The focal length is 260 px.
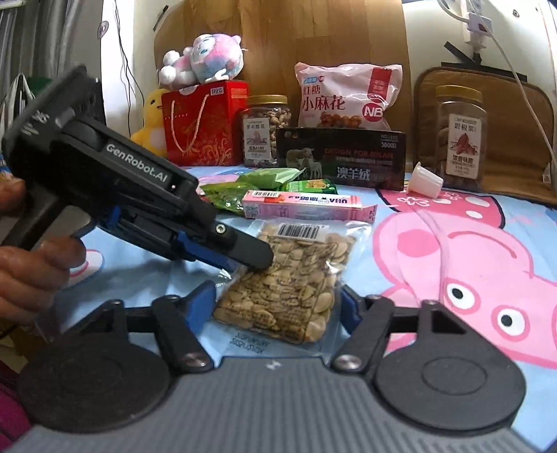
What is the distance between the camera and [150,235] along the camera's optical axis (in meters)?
0.172

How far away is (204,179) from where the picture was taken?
1.470 ft

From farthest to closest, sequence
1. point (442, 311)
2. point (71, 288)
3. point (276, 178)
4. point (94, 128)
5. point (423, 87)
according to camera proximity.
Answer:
point (423, 87) > point (276, 178) > point (71, 288) > point (94, 128) > point (442, 311)

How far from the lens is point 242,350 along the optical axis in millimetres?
121

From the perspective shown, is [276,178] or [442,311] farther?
[276,178]

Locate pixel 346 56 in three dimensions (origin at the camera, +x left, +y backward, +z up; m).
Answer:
(-0.171, -0.484, 0.379)

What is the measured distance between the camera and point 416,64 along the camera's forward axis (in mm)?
425

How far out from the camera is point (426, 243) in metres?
0.200

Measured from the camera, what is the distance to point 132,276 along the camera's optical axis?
190 millimetres

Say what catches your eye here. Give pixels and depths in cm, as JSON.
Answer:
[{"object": "pink pouch", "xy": [344, 94], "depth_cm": 47.1}]

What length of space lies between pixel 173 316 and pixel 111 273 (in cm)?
16.3

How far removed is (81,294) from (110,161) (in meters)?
0.138

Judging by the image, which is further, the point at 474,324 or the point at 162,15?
the point at 162,15

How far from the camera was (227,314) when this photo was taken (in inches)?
5.43

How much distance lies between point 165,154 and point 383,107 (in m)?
0.564

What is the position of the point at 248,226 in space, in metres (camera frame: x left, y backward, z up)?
(0.022, -0.255, -0.003)

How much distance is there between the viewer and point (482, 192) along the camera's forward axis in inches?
12.91

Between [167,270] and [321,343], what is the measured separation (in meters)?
0.138
